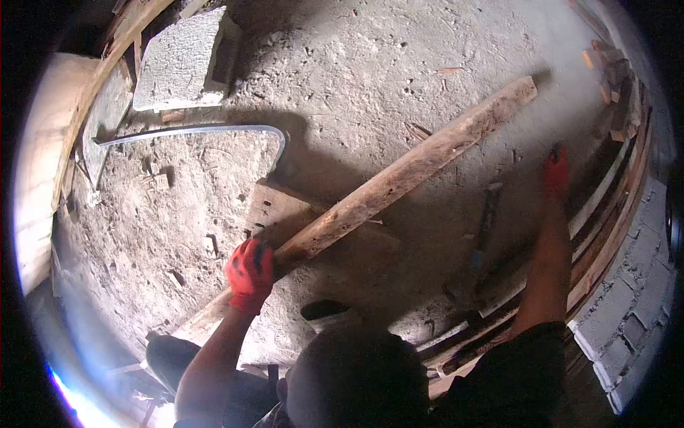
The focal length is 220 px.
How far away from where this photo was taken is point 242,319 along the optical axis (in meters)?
0.306

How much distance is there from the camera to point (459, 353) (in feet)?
1.644

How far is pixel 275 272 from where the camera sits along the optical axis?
356 mm

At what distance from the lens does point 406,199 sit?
41.4 cm

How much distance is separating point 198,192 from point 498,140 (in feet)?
2.147

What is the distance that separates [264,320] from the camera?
1.714 feet

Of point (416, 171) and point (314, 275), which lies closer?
point (416, 171)

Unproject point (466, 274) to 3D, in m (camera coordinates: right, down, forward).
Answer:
(0.295, 0.151, 0.481)

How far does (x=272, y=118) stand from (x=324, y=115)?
9.4cm

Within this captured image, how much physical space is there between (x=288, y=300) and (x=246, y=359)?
39.7 cm

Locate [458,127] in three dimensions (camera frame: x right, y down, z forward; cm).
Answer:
(16.8, -13.3, 28.6)

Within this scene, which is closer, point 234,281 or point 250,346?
point 234,281

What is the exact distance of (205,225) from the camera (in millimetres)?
411

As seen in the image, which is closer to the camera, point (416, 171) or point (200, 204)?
point (416, 171)

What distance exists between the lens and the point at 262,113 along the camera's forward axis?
33.7 centimetres

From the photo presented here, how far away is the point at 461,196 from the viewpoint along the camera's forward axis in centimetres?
41.8

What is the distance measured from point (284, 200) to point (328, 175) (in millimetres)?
92

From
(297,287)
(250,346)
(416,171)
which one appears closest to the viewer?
(416,171)

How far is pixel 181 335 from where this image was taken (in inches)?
17.19

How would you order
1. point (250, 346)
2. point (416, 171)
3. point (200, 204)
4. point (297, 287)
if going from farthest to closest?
1. point (250, 346)
2. point (297, 287)
3. point (200, 204)
4. point (416, 171)

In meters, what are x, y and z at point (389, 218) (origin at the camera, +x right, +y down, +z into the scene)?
(0.079, 0.007, 0.424)

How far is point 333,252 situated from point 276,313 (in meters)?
0.251

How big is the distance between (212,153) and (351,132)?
0.273 meters
